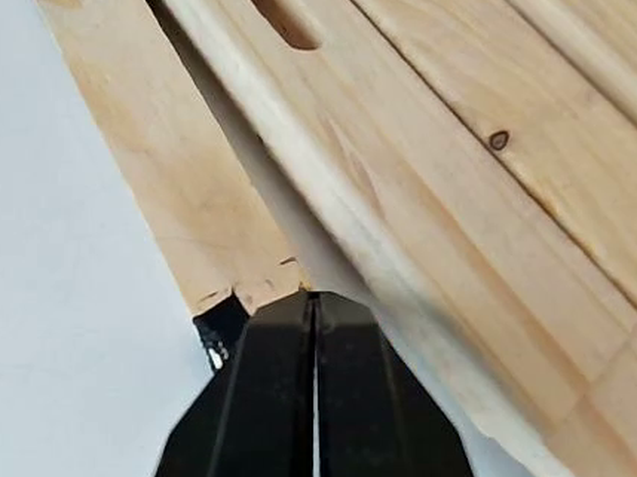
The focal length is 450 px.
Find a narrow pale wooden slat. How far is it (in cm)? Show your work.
Pixel: (143, 149)
Opposite edges: (103, 136), (197, 89)
Span in the image = √((197 - 103)² + (136 - 89)²) = 105 px
Physical span ≈ 2.7 cm
Depth = focal length × physical span / span in the image = 450 × 2.7 / 105 = 11.6 cm
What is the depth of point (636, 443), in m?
0.09
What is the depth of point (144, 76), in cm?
11.9
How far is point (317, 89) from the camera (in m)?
0.12
